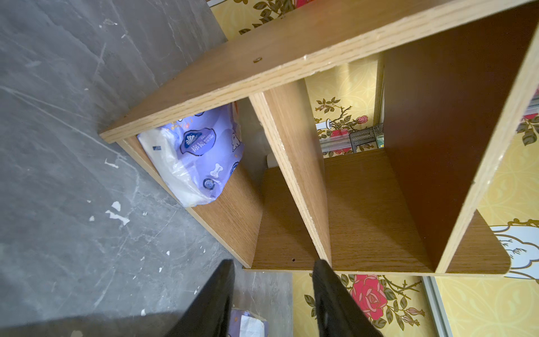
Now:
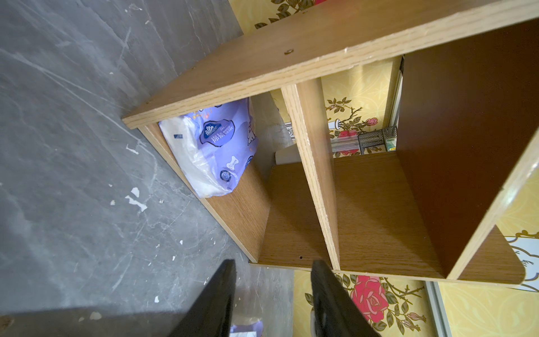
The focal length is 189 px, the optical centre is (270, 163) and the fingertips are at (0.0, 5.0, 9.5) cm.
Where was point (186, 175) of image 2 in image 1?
[169, 185]
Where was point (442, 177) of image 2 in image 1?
[424, 172]
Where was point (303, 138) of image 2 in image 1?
[277, 144]
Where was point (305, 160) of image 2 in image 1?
[282, 165]
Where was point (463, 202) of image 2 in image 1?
[443, 196]
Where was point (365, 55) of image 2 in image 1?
[324, 61]
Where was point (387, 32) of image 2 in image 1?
[343, 38]
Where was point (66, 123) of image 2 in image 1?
[38, 142]
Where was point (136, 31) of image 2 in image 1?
[112, 46]
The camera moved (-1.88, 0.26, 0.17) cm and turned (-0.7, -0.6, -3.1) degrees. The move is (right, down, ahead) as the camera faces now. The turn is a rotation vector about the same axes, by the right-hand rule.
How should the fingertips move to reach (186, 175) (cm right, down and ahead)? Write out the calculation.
In image 1: (169, 185)
Lens distortion: small
With the camera's turn undone = (169, 185) rotated by (0.7, 0.6, 3.1) degrees = (171, 177)
Shift in x = 171 - 186 = -15 px
Pixels from centre = 171 - 270 = -99 px
Depth = (focal length * move right - pixels from centre * move ahead) / shift = (189 * (-1.88) - (-99) * 0.17) / (-15) = (-355.32 - (-16.83)) / (-15) = -338.49 / (-15) = 22.6 cm
Right of the camera = (x - centre x) * depth / focal length = (186 - 270) * 22.6 / 189 = -10.0 cm
Down from the camera = (y - centre y) * depth / focal length = (175 - 163) * 22.6 / 189 = 1.4 cm
From the fingertips = (right, down, depth) - fingertips = (-10.0, 1.4, 22.6) - (0.0, 5.0, 9.5) = (-10.0, -3.6, 13.1) cm
Would the fingertips close on that exact spot? no
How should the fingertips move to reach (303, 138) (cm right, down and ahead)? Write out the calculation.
In image 1: (277, 144)
Lens distortion: small
With the camera's turn undone = (277, 144) rotated by (0.7, 0.6, 3.1) degrees = (280, 142)
Shift in x = 280 - 303 = -23 px
Pixels from centre = 280 - 270 = 10 px
Depth = (focal length * move right - pixels from centre * move ahead) / shift = (189 * (-1.88) - 10 * 0.17) / (-23) = (-355.32 - 1.7) / (-23) = -357.02 / (-23) = 15.5 cm
Right of the camera ~ 2.7 cm
Down from the camera ~ -1.9 cm
From the fingertips = (right, down, depth) - fingertips = (2.7, -1.9, 15.5) - (0.0, 5.0, 9.5) = (2.7, -6.9, 6.0) cm
Would the fingertips close on that exact spot? no
